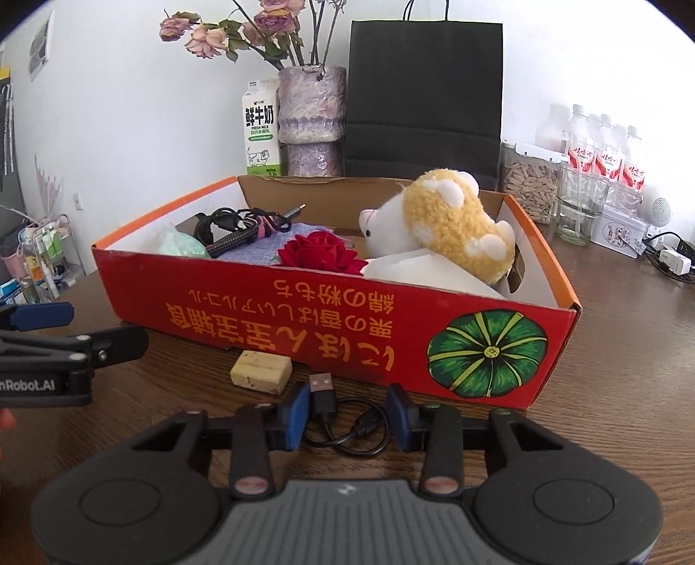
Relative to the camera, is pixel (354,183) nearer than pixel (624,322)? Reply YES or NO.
NO
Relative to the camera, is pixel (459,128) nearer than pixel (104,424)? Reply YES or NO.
NO
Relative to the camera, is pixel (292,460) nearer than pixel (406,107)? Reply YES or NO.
YES
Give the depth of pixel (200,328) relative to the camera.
7.8 in
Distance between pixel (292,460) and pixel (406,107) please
20.0 in
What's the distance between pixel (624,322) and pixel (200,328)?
14.6 in
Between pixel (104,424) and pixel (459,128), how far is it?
21.7 in
